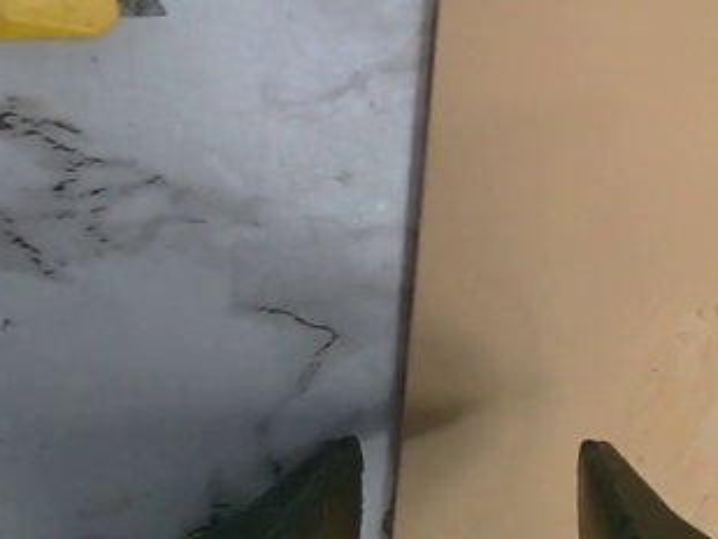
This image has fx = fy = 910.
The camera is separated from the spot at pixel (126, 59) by 0.116 m.
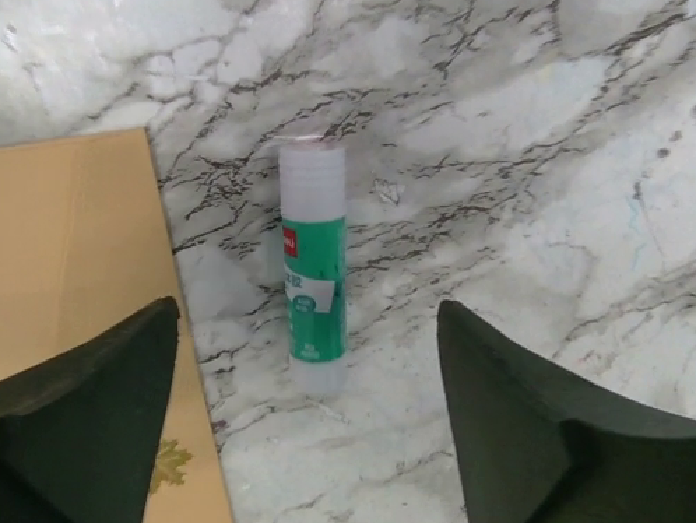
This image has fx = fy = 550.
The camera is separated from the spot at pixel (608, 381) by 0.240 m.
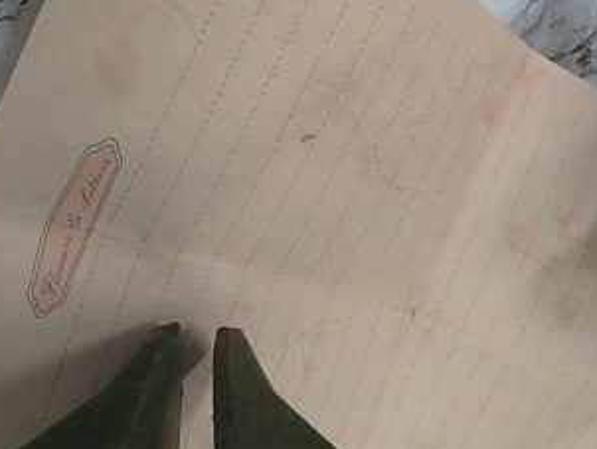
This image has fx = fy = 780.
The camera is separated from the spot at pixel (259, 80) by 0.153 m.
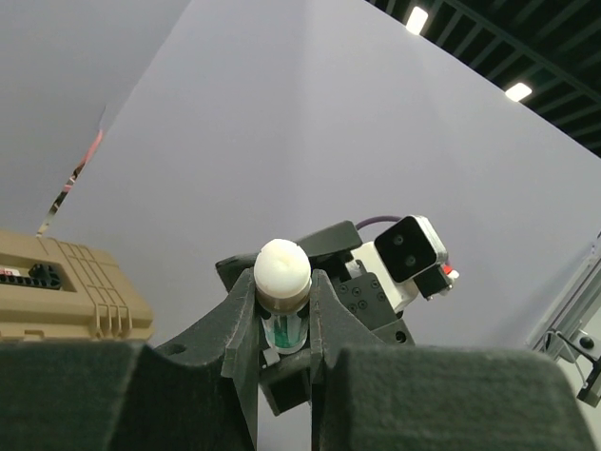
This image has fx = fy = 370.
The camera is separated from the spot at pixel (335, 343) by 0.078 m.
